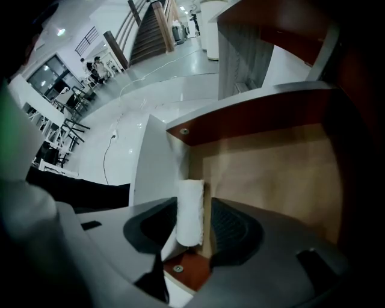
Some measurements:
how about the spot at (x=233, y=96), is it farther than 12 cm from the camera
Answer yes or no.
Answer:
no
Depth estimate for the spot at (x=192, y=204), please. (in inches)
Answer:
about 4.2 in
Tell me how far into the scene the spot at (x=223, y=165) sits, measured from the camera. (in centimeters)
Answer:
about 11.6 cm
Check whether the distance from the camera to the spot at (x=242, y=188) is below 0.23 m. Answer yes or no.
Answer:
yes
